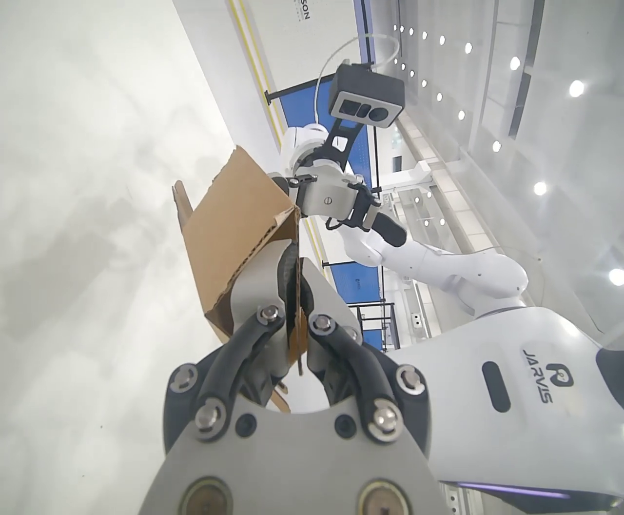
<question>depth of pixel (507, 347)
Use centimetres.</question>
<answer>approx. 32.6 centimetres</answer>
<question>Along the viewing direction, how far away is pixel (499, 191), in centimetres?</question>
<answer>approx. 403.2 centimetres</answer>
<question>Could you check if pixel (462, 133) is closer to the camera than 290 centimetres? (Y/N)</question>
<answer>N</answer>
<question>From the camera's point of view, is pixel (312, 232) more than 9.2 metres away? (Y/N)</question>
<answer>N</answer>
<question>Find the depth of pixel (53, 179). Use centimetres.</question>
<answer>approx. 20.5 centimetres</answer>
